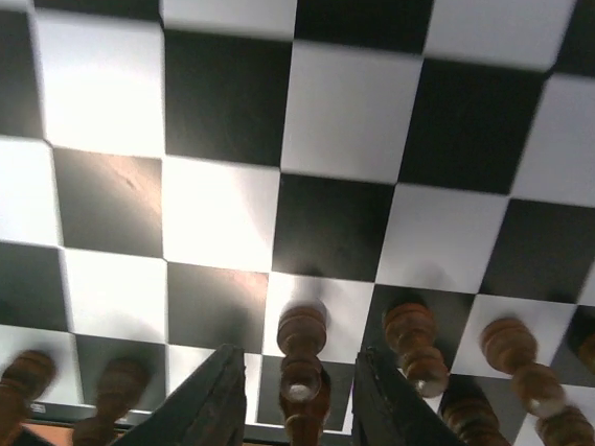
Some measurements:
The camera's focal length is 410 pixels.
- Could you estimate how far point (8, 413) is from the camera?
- 4.7 inches
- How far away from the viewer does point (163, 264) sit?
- 4.8 inches
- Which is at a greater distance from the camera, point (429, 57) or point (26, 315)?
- point (26, 315)
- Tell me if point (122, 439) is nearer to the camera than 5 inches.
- yep
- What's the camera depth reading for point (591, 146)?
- 4.2 inches
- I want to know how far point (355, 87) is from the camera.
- 4.0 inches
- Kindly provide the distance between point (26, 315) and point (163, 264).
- 2.0 inches
